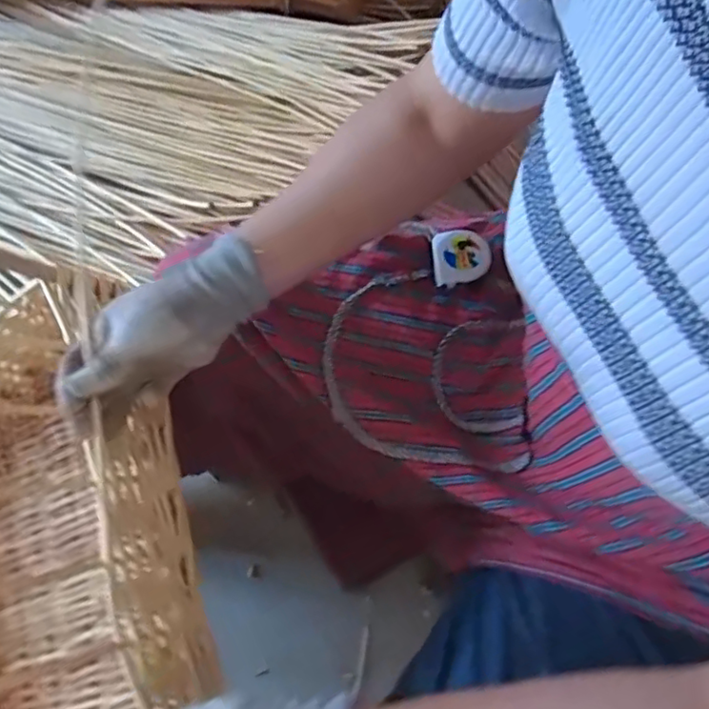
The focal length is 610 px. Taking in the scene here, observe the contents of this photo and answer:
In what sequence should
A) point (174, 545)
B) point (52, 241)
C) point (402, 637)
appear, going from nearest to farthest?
point (174, 545) → point (402, 637) → point (52, 241)

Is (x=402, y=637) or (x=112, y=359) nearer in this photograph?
(x=112, y=359)

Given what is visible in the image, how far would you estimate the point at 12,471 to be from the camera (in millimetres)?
644

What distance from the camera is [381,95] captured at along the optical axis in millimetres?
464

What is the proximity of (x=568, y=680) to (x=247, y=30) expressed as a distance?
3.392ft

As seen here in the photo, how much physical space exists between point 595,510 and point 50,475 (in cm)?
50.6

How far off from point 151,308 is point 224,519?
1.498 ft

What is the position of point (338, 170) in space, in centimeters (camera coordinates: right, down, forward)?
(-1.2, -14.1, 46.7)

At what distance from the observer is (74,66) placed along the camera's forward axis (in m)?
1.051

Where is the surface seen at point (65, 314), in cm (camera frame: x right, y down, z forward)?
(-24.2, -3.3, 51.2)

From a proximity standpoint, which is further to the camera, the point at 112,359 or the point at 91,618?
the point at 91,618

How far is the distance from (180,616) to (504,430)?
0.979 ft

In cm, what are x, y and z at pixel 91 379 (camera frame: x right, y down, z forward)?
(-19.1, 1.8, 44.5)

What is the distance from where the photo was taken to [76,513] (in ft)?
1.925

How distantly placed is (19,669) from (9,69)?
0.950 meters

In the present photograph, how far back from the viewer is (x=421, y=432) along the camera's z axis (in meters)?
0.526

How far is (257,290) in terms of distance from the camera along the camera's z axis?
0.476m

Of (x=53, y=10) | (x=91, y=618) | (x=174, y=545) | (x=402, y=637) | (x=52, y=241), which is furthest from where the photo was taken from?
(x=53, y=10)

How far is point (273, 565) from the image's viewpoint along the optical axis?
2.714 ft

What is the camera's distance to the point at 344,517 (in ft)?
2.752

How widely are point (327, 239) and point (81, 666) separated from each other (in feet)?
1.402

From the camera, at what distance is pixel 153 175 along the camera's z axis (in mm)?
967

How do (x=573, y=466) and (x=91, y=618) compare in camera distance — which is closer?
(x=573, y=466)
